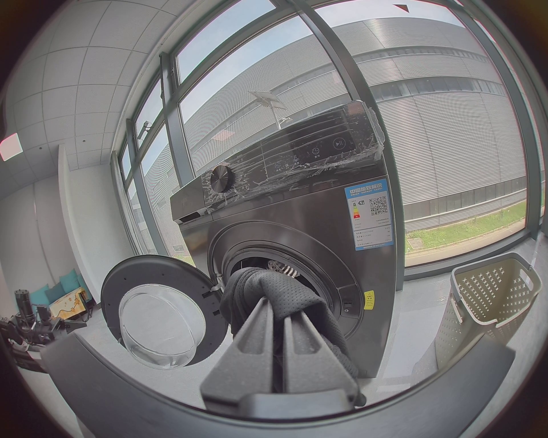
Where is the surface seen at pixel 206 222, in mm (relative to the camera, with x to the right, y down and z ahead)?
(-185, 9, 383)

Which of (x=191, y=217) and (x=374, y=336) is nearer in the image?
(x=374, y=336)

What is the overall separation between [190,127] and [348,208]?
1593 mm

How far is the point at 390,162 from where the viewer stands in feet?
1.791

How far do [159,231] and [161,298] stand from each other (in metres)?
2.376

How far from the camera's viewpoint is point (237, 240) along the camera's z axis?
362 mm

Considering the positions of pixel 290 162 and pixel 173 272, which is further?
pixel 173 272

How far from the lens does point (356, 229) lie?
8.94 inches

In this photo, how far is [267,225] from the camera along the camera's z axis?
0.993ft

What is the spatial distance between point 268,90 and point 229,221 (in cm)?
95.7

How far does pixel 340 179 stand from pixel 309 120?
0.358ft

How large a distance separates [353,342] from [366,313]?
12.7 cm

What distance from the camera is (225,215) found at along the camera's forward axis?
34.0 cm

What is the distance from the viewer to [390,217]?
19.7 centimetres

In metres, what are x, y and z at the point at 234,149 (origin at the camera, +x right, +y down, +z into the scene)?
(-0.299, -0.526, 1.031)

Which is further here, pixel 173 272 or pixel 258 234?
pixel 173 272

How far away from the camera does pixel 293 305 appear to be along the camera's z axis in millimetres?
74

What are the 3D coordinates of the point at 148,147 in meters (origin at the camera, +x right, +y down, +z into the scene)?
(-1.873, -1.076, 1.658)

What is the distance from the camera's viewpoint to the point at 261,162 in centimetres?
26.2

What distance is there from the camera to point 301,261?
0.301 meters

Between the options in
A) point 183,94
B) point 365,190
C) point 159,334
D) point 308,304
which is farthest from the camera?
point 183,94

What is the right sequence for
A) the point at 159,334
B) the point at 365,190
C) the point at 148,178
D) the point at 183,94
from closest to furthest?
the point at 365,190 < the point at 159,334 < the point at 183,94 < the point at 148,178

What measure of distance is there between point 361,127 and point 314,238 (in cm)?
20.0
